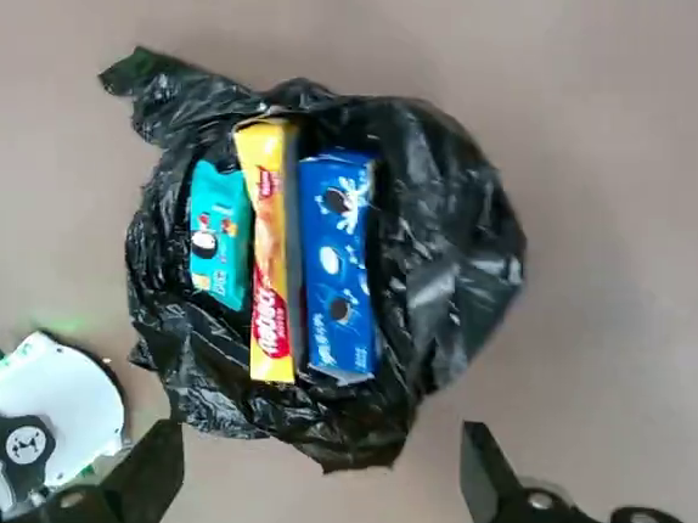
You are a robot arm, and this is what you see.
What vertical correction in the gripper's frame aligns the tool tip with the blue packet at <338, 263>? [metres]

The up/down offset of the blue packet at <338, 263> from the tool axis, in gripper coordinates, is 0.035 m up.

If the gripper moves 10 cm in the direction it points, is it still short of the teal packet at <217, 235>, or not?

yes

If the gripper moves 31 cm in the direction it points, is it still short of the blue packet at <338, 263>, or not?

no

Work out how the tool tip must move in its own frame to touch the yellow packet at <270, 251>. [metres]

Shift 0.050 m to the left, 0.045 m up and 0.178 m forward.

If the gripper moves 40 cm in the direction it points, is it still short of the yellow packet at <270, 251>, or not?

no

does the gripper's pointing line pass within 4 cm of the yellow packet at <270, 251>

no

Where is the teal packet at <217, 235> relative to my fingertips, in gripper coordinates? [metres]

Using the gripper's own axes, the move from the fingertips to the teal packet at <217, 235> is 0.114 m to the left, 0.052 m up and 0.268 m forward.

